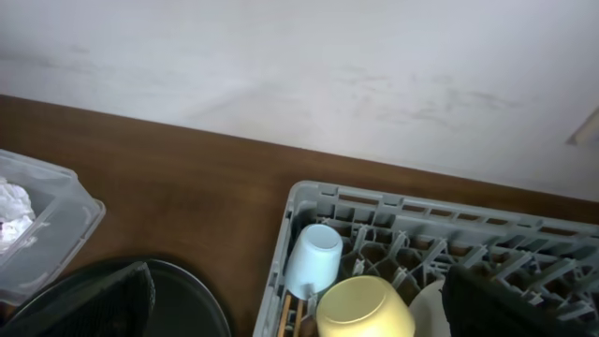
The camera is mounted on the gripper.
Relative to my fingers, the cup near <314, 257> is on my right.
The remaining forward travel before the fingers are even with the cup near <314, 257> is 22.8 centimetres.
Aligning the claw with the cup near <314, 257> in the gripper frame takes 2.1 centimetres to the right and 18.9 centimetres down.
